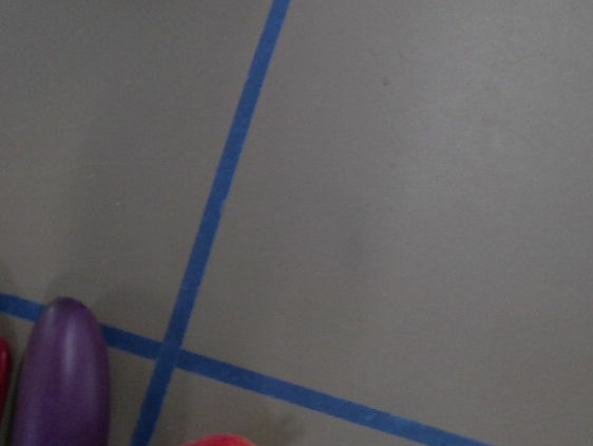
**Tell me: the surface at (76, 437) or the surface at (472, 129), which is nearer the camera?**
The surface at (76, 437).

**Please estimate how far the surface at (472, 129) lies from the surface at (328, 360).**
15.7 cm.

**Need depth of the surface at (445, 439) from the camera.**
25.4 cm.

